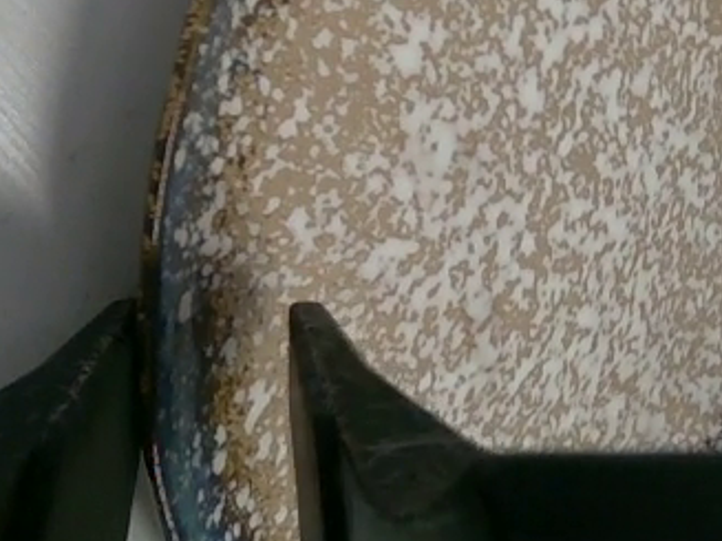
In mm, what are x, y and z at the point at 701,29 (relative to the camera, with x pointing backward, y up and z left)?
(-245, 66, -92)

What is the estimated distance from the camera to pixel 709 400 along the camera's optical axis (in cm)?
30.6

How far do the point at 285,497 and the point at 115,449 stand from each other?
2.47 inches

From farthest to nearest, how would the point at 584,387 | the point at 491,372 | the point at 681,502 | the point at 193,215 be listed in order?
1. the point at 584,387
2. the point at 491,372
3. the point at 193,215
4. the point at 681,502

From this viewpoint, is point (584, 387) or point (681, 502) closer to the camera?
point (681, 502)

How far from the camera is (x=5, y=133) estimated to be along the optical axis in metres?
0.122

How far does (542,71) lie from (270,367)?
0.302 ft

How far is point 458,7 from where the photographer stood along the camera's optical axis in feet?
0.562

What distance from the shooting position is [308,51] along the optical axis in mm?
146

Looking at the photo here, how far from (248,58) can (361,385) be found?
0.059 metres

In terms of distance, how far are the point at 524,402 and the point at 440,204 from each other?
70 millimetres

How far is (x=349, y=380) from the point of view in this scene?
0.341ft

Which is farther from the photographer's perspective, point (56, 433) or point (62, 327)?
point (62, 327)

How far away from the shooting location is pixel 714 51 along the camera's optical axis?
0.254 m

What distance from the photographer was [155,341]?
13.0 cm

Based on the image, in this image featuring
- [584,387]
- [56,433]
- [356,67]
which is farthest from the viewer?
[584,387]

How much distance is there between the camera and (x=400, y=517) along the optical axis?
4.3cm

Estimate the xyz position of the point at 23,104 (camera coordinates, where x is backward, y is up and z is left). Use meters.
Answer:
(-0.123, 0.025, 0.050)

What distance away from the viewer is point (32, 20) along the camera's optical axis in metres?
0.120

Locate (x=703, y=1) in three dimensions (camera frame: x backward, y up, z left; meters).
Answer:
(-0.242, 0.073, -0.091)

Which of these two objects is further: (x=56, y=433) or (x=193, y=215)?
(x=193, y=215)

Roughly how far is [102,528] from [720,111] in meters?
0.228

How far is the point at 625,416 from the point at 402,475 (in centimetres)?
21.3
